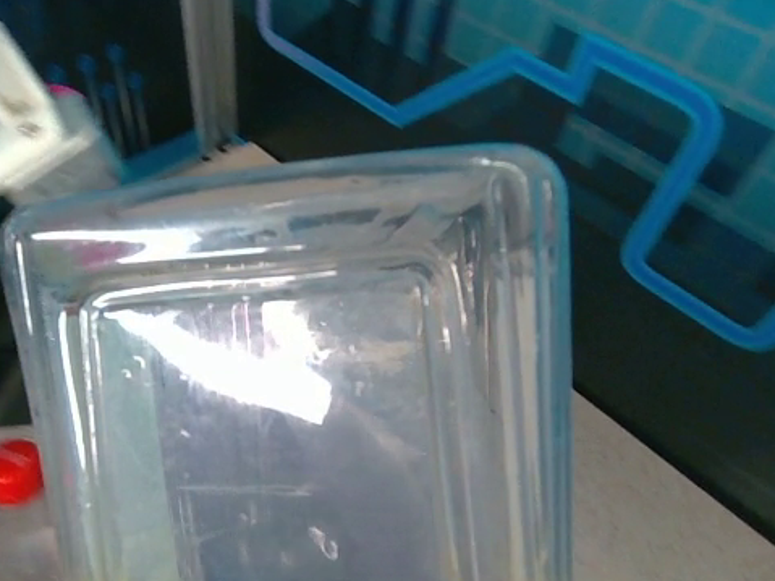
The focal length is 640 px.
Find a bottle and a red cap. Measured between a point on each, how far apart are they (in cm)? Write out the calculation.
Bottle: pixel (15, 557), depth ≈ 31.6 cm
Red cap: pixel (12, 466), depth ≈ 29.0 cm
Gap across the image ≈ 5.0 cm
Depth gap = 31.6 − 29.0 = 2.6 cm
Straight-line distance = √(gap across the image² + depth gap²) = √(5.0² + 2.6²) = 5.6 cm
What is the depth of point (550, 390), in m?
0.06
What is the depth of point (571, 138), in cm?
50.2
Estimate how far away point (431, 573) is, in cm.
6.8
